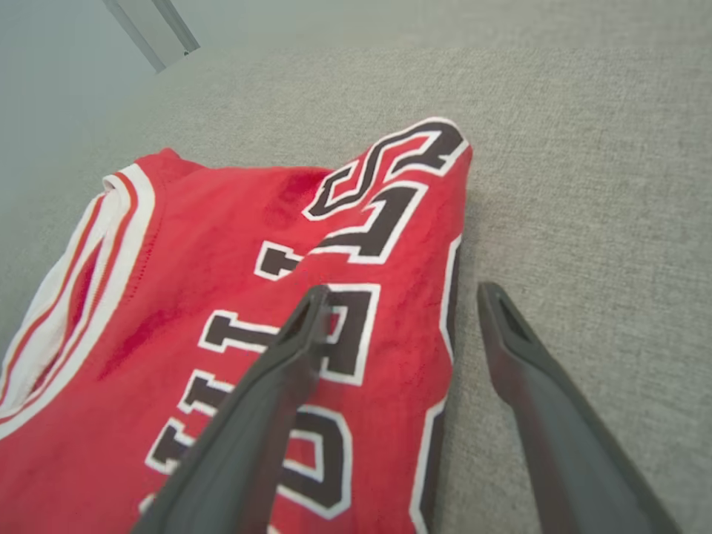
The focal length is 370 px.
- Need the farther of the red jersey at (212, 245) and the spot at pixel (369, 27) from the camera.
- The spot at pixel (369, 27)
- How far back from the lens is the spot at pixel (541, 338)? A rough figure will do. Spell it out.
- Four inches
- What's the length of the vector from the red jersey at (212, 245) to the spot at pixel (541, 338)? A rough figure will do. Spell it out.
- Five inches
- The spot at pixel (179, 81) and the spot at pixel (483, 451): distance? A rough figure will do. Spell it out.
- Eighteen inches
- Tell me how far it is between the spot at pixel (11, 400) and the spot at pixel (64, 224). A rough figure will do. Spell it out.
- Seven inches
